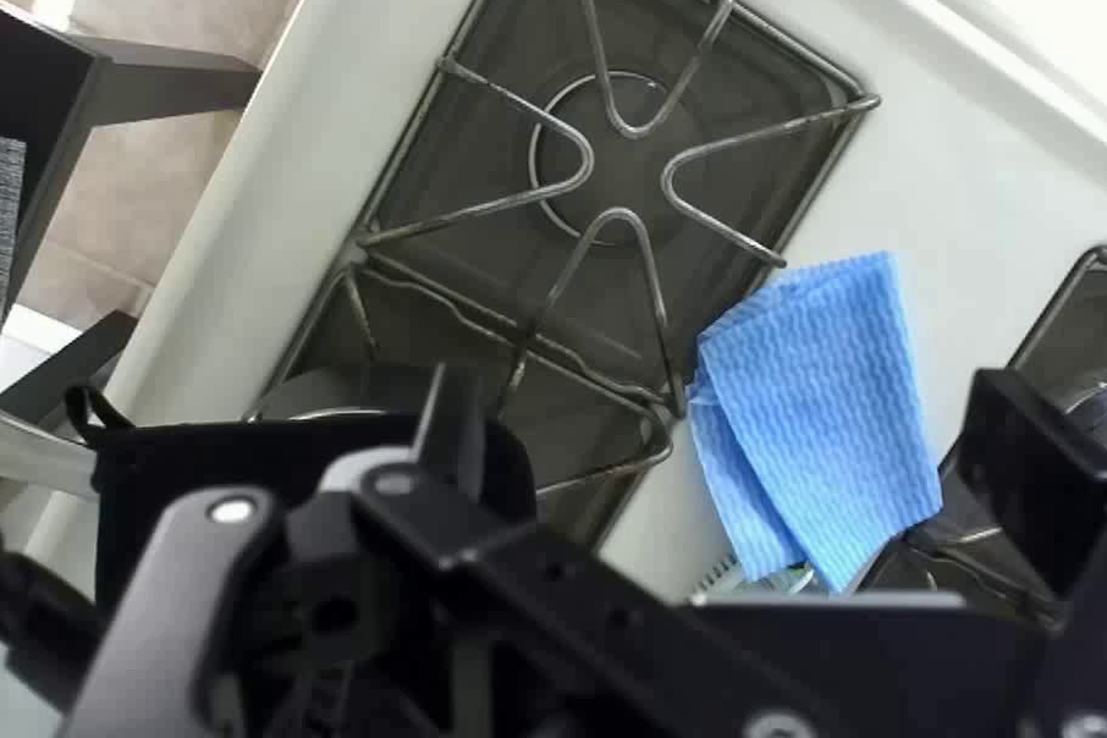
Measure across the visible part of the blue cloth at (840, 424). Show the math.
Physical size ~ 13.8 cm
Opposite edges: (699, 454), (920, 408)
Size in pixels = sqrt((920 - 699)**2 + (454 - 408)**2) = 226 px
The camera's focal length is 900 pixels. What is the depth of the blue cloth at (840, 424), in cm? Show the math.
Distance from the camera = focal length * physical size / size in pixels = 900 * 13.8 / 226 = 55.0 cm
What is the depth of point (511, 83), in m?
0.480
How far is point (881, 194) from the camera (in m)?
0.520
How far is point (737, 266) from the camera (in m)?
0.524
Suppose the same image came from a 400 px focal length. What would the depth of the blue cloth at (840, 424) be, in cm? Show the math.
Distance from the camera = focal length * physical size / size in pixels = 400 * 13.8 / 226 = 24.4 cm
